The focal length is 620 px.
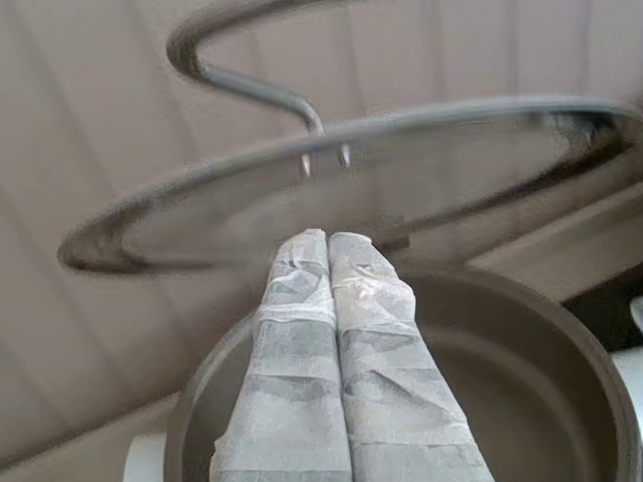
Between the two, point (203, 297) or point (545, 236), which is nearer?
point (203, 297)

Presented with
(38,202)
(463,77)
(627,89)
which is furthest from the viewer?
(627,89)

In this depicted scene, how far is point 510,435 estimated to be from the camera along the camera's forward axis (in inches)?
19.96

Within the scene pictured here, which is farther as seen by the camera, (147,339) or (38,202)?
(147,339)

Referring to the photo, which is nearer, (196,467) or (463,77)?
(196,467)

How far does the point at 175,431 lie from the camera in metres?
0.46

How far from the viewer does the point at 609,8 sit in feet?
1.95

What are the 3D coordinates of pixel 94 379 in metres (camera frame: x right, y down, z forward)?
(-0.221, 0.135, 0.584)

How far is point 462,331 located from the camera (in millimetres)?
559

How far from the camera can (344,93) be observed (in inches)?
21.33

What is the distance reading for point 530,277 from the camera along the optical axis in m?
0.66

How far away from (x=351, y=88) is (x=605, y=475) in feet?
1.15

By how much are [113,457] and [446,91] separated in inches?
18.09

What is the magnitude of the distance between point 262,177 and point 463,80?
0.38 metres

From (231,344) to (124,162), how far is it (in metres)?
0.17

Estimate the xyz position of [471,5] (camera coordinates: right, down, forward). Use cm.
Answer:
(12.2, -19.4, 54.0)

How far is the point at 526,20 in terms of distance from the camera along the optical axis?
1.861ft

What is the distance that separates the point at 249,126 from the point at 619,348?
383mm

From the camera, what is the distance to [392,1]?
1.673 ft

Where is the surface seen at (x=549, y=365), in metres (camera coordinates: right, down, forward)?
(0.180, 0.099, 0.500)

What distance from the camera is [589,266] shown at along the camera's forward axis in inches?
26.04

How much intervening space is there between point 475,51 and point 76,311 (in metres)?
0.42

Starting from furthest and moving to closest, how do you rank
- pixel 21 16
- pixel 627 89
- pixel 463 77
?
pixel 627 89
pixel 463 77
pixel 21 16
